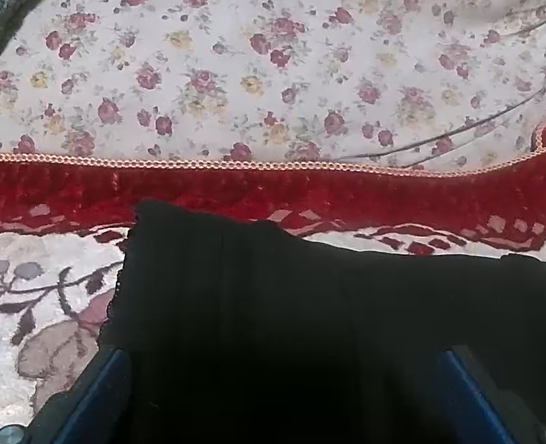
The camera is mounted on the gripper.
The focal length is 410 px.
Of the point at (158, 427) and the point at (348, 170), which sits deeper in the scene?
point at (348, 170)

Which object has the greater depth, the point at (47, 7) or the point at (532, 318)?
point at (47, 7)

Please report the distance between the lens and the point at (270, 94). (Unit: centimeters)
44.3

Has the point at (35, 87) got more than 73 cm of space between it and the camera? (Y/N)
N

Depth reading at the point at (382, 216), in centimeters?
44.6

